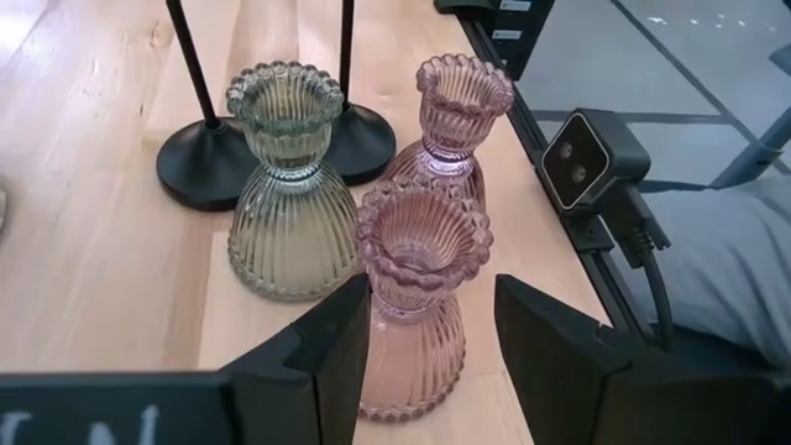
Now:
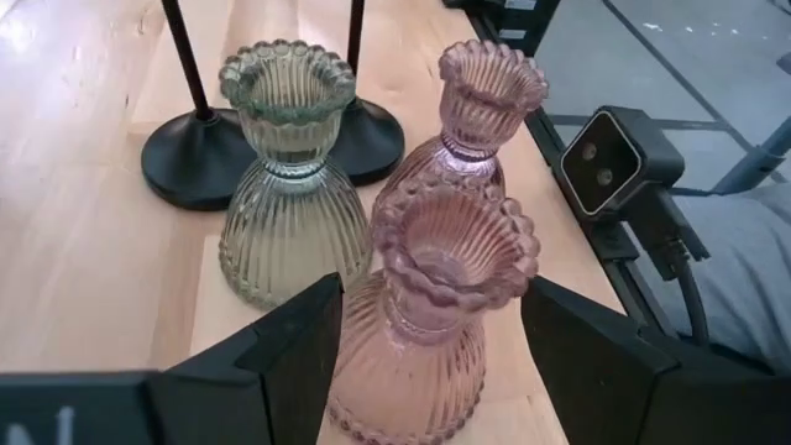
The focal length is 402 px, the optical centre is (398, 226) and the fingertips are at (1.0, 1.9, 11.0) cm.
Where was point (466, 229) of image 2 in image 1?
[436, 223]
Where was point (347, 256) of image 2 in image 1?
[342, 249]
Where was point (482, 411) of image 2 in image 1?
[461, 386]
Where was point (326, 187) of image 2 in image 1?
[321, 188]
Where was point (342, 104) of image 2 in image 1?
[331, 117]
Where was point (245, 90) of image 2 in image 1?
[247, 107]
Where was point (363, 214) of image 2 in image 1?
[356, 210]
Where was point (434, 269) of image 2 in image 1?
[408, 257]
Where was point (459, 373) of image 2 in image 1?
[435, 349]
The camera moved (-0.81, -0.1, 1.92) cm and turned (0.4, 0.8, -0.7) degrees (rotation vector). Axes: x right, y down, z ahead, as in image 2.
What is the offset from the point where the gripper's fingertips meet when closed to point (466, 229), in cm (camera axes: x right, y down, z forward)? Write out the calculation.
Same point in image 1: (436, 223)
Lens distortion: small
Without the rotation = (436, 223) rotated by (-0.4, -0.8, 0.7) degrees = (430, 226)
Shift in x = 430 - 466 = -36 px
Pixels from centre = 430 - 398 = 32 px
Depth = (focal length * move right - pixels from centre * move ahead) / shift = (402 * (-0.81) - 32 * 1.92) / (-36) = (-325.62 - 61.44) / (-36) = -387.06 / (-36) = 10.8 cm
Right of the camera = (x - centre x) * depth / focal length = (466 - 398) * 10.8 / 402 = 1.8 cm
Down from the camera = (y - centre y) * depth / focal length = (229 - 226) * 10.8 / 402 = 0.1 cm
Offset = (right, down, depth) - fingertips = (1.8, 0.1, 10.8) - (1.0, 1.9, 11.0) = (0.8, -1.8, -0.2) cm
Between the fingers? maybe
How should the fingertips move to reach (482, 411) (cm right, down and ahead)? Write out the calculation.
Same point in image 1: (461, 386)
Lens distortion: small
Without the rotation = (461, 386) rotated by (-0.4, -0.8, 0.7) degrees = (453, 390)
Shift in x = 453 - 482 = -29 px
Pixels from centre = 453 - 398 = 55 px
Depth = (focal length * move right - pixels from centre * move ahead) / shift = (402 * (-0.81) - 55 * 1.92) / (-29) = (-325.62 - 105.6) / (-29) = -431.22 / (-29) = 14.9 cm
Right of the camera = (x - centre x) * depth / focal length = (482 - 398) * 14.9 / 402 = 3.1 cm
Down from the camera = (y - centre y) * depth / focal length = (411 - 226) * 14.9 / 402 = 6.9 cm
Offset = (right, down, depth) - fingertips = (3.1, 6.9, 14.9) - (1.0, 1.9, 11.0) = (2.1, 5.0, 3.9) cm
Between the fingers? no
